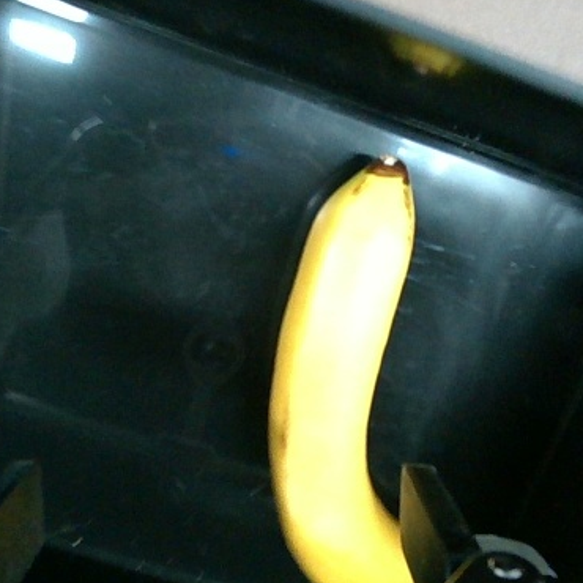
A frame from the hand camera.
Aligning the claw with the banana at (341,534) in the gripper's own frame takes 1.6 inches to the right and 1.6 inches down.
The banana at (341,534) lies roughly 3.1 inches from the fingertips.
